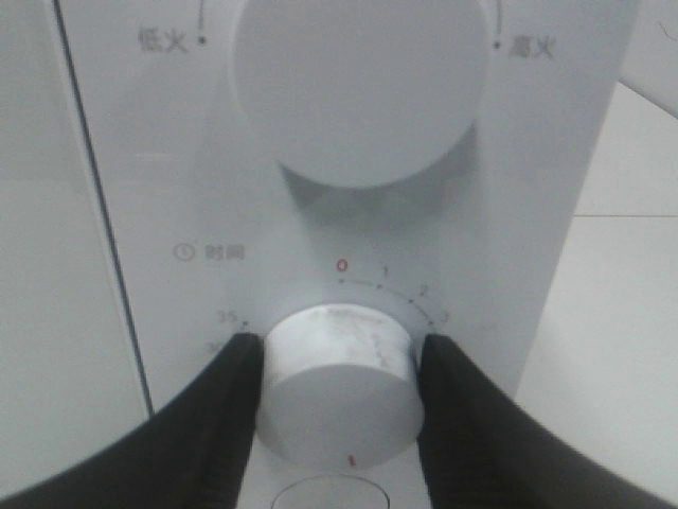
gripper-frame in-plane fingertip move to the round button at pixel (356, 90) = Right 2 mm / up 64 mm.
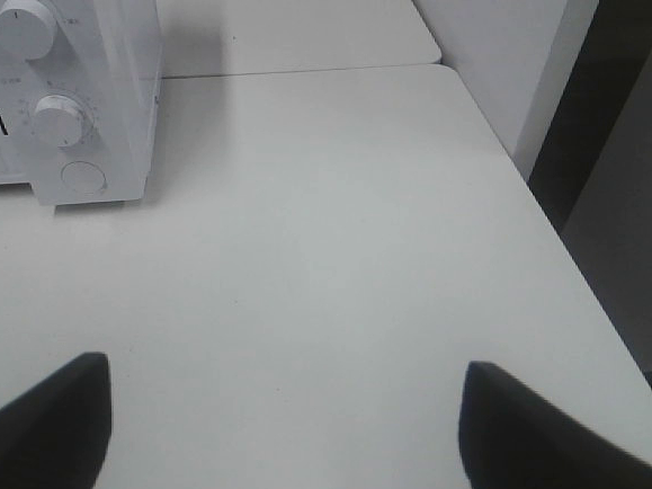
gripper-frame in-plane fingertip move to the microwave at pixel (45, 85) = Left 176 mm / up 36 mm.
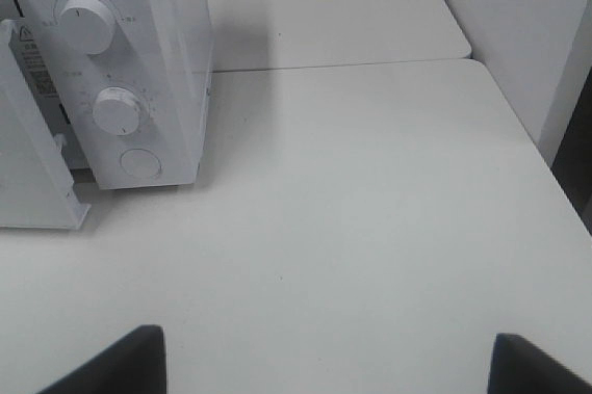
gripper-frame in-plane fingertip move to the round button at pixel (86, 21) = Left 170 mm / up 78 mm.
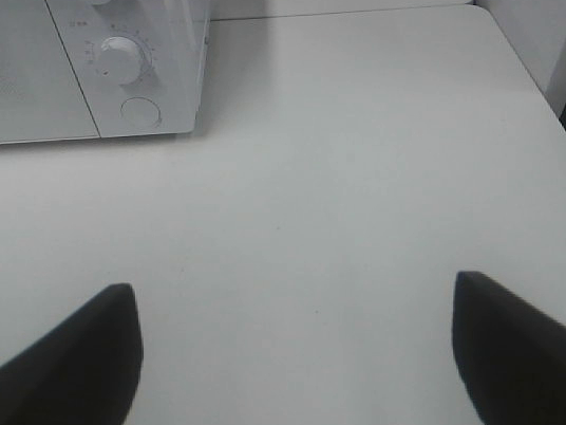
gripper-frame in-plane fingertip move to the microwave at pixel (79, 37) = Left 166 mm / up 22 mm.
